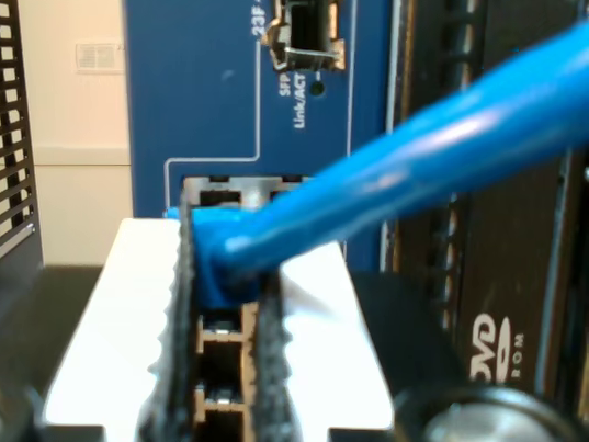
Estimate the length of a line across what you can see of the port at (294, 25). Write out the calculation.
True span ≈ 1.1 cm
Edges: (270, 26), (338, 25)
Apparent span = √((338 − 270)² + (26 − 25)²) = 68 px
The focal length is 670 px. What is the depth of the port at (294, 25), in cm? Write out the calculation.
Distance from the camera = focal length × true span / apparent span = 670 × 1.1 / 68 = 10.8 cm
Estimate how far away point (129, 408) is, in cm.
6.7
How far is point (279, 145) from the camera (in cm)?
11.6
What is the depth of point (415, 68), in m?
0.10
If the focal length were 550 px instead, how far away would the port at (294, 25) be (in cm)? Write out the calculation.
Distance from the camera = focal length × true span / apparent span = 550 × 1.1 / 68 = 8.9 cm
